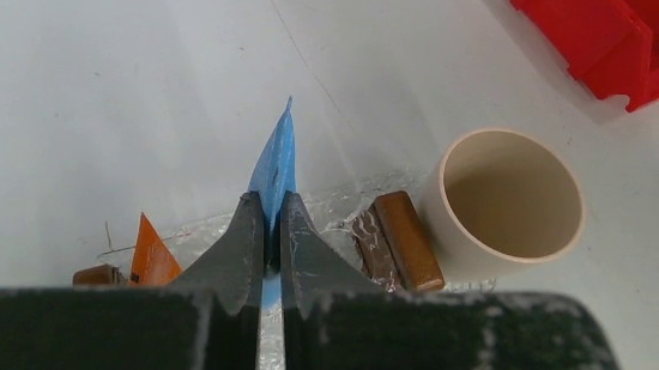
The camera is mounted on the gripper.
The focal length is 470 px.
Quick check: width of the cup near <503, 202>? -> 85 mm.
